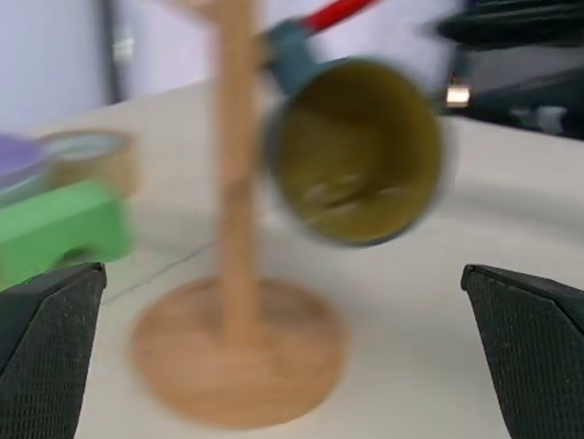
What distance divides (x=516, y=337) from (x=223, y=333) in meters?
0.228

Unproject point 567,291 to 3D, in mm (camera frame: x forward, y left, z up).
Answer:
(84, -41, -11)

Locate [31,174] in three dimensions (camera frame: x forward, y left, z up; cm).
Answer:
(38.6, 19.5, 3.4)

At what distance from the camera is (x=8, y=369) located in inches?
2.36

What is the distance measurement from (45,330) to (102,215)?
31.6 centimetres

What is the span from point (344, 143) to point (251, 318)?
10.8 cm

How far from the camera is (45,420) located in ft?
0.224

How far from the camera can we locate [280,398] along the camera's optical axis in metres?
0.272

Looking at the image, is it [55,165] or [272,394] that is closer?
[272,394]

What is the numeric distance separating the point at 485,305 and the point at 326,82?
0.148 metres

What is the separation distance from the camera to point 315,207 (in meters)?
0.239

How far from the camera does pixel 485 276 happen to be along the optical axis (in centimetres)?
10.1

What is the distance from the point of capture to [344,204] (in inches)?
9.63

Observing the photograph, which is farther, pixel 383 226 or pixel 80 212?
pixel 80 212

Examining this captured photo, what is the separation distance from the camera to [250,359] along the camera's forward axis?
0.954 feet

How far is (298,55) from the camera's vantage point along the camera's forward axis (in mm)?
230

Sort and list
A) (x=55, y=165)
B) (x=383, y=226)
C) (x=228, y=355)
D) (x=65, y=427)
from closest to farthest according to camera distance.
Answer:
(x=65, y=427), (x=383, y=226), (x=228, y=355), (x=55, y=165)

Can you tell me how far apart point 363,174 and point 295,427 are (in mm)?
130

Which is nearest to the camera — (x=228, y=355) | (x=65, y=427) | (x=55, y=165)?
(x=65, y=427)

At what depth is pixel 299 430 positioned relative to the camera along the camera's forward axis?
26.5cm

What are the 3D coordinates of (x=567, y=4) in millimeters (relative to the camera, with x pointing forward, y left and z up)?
(285, -137, 107)

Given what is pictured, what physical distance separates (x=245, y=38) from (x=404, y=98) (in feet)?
0.232

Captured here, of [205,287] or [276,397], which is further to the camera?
[205,287]
